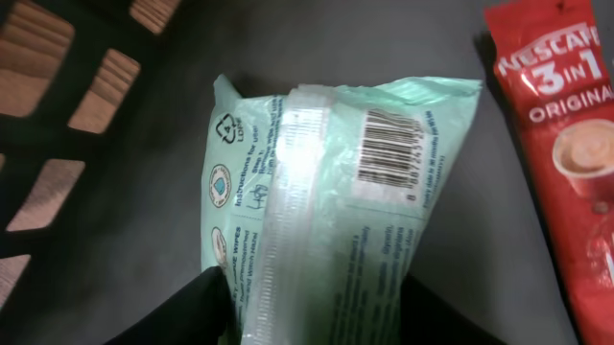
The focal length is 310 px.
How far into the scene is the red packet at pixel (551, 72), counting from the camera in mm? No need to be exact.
93

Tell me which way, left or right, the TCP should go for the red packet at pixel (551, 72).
right

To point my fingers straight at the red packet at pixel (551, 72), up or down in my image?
up

